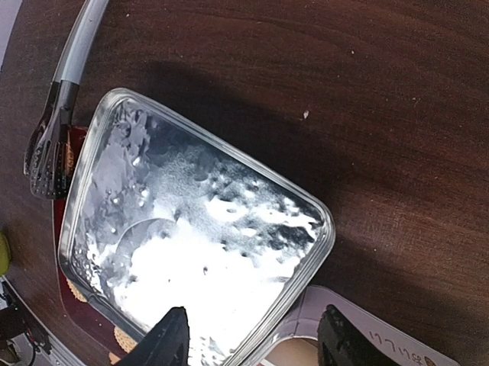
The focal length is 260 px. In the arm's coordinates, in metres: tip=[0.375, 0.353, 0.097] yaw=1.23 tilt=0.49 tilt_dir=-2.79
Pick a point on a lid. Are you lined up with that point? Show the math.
Lid: at (177, 221)
Where the gripper would land: (283, 270)
Offset right in the picture ≈ -0.070 m
Offset up in the picture ≈ 0.026 m
Picture right, in the arm's axes = (cos(yaw), sin(yaw)) = (cos(1.23), sin(1.23)) = (0.334, 0.942)
Picture up, in the arm's axes = (-sin(yaw), cos(yaw)) = (-0.942, 0.334)
Move = offset right × picture right + offset up × picture up = -0.070 × (0.334, 0.942) + 0.026 × (-0.942, 0.334) = (-0.048, -0.057) m
Goal = tip + move = (0.375, 0.353) + (-0.048, -0.057) = (0.327, 0.296) m
Length of the move = √((-0.048)² + (-0.057)²) = 0.075 m
Lined up (within 0.02 m)? 0.075 ≥ 0.02, so no
